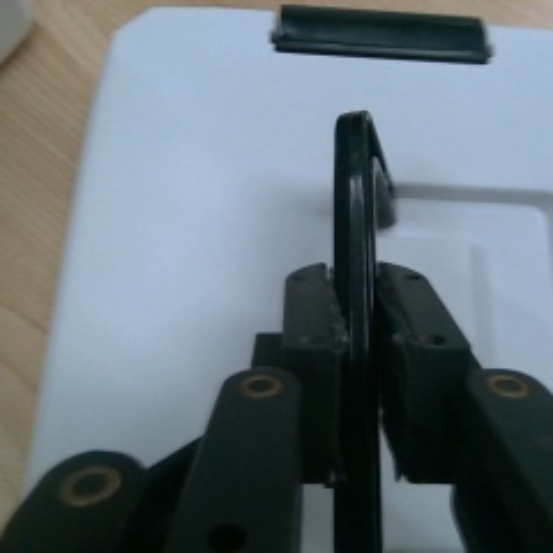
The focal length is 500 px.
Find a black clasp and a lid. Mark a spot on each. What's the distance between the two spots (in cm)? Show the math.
Black clasp: pixel (381, 33), depth ≈ 10.8 cm
Lid: pixel (201, 231), depth ≈ 16.5 cm
Gap in the image plane ≈ 6.3 cm
Depth gap = 16.5 - 10.8 = 5.7 cm
Total distance = sqrt(gap in the image plane^2 + depth gap^2) = sqrt(6.3^2 + 5.7^2) = 8.5 cm
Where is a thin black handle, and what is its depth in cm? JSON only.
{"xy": [353, 173], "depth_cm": 10.0}
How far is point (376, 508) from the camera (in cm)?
8.3
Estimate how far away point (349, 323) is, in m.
0.091
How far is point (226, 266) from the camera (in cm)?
16.2
